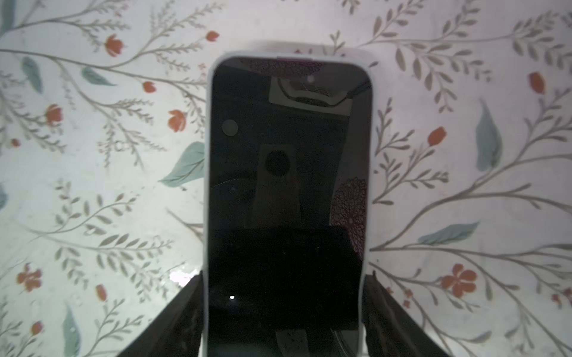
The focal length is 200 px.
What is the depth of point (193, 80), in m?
0.113
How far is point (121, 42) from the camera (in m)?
0.116
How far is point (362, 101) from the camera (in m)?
0.098
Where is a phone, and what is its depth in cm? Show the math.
Pixel: (289, 125)
Edge pixels: (205, 203), (366, 210)
Size in the image = √((366 - 205)² + (210 - 203)²) = 161 px
True size ≈ 8.0 cm
Distance = focal length · true size / size in the image = 200 · 8.0 / 161 = 9.9 cm
